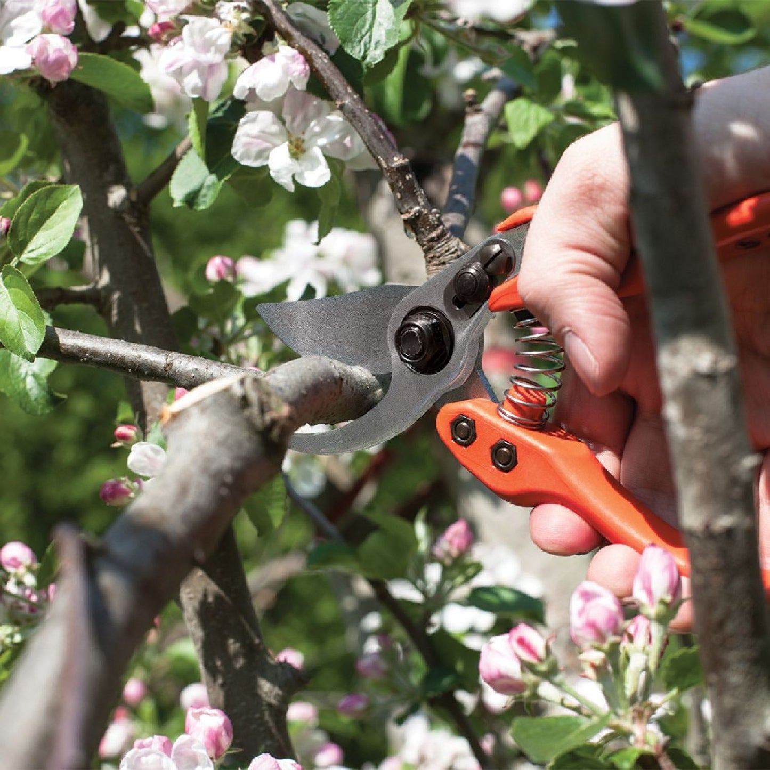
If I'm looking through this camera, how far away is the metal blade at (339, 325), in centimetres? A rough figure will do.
42 centimetres

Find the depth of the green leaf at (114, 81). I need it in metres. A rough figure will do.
0.46 metres

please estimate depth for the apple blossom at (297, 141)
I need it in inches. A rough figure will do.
18 inches

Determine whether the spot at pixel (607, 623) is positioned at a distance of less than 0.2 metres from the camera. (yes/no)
No

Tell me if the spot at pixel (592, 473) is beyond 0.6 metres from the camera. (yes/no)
No

